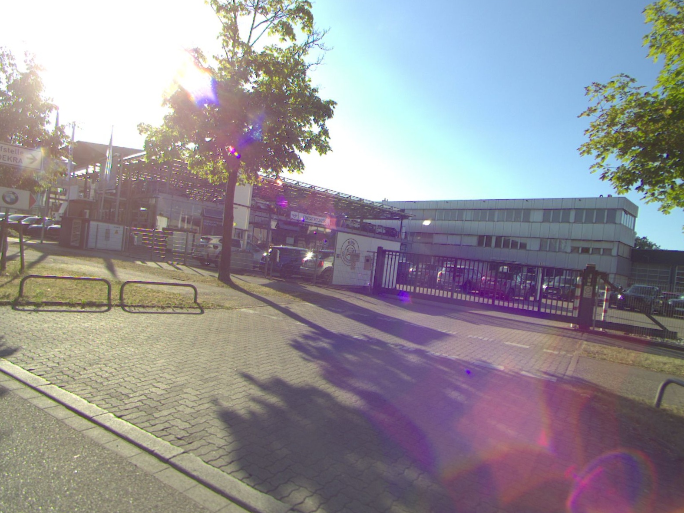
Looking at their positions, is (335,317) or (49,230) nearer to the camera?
(335,317)

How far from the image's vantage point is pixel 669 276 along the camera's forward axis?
51.1 m

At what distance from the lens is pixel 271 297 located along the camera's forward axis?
1240 centimetres

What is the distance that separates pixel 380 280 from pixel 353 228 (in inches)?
1568

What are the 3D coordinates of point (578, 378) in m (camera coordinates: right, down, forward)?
(3.63, 1.79, 6.48)

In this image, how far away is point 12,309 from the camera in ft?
24.9

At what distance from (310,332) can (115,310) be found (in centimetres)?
378

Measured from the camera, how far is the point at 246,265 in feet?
70.1

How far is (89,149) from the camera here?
3893 cm

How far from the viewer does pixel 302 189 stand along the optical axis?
48580 millimetres

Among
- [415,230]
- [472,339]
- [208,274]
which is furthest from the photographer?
[415,230]

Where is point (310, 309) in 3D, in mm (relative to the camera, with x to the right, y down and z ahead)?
(-803, 1287, 10804)

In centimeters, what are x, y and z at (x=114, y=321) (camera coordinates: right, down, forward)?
(-388, 107, 734)

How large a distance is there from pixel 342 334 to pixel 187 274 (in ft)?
35.2

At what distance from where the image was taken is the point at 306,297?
1289 centimetres

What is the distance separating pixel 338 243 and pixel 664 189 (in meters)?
10.7

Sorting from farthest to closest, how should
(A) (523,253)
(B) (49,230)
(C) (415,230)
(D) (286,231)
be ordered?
(C) (415,230) > (A) (523,253) > (D) (286,231) > (B) (49,230)

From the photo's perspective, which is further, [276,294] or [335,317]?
[276,294]

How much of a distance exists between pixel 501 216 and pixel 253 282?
52.0m

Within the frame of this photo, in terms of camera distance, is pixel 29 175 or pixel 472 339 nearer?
pixel 472 339

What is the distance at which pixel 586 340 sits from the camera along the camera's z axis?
10231 mm

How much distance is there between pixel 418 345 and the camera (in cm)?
782

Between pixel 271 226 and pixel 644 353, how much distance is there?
34.4 metres
